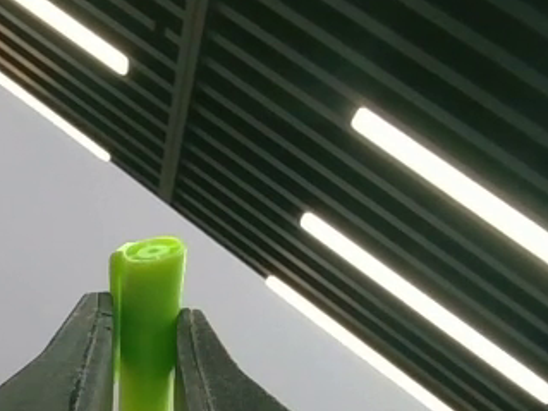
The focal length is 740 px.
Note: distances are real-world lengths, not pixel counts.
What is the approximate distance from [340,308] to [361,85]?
4.670 ft

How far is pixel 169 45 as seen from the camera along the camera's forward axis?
2.64m

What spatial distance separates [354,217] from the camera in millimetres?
2810

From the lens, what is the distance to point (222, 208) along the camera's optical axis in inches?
133.63

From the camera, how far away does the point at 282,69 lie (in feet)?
7.88

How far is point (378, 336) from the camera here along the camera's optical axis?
133.63 inches

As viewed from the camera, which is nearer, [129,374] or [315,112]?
[129,374]

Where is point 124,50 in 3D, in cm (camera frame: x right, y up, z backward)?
(-57.8, 59.4, -281.4)

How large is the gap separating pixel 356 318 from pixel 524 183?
1394mm

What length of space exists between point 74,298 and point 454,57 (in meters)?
1.40

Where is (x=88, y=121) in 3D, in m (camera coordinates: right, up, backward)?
(-0.889, 0.403, -3.468)

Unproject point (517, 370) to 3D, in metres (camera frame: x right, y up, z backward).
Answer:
(0.896, -0.620, -2.942)

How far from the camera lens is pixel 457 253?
2.63m

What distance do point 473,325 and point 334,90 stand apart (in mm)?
1114

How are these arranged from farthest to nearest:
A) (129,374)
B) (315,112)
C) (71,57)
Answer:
(71,57) > (315,112) > (129,374)

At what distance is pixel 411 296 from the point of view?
9.745 ft

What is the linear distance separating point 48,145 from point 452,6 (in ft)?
4.02

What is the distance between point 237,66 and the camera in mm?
2529

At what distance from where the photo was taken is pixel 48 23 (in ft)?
9.72

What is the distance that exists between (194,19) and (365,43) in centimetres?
56.9

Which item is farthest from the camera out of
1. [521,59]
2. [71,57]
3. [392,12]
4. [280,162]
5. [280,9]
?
[71,57]

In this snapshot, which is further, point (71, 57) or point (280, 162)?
point (71, 57)

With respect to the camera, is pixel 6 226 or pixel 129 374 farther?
pixel 6 226
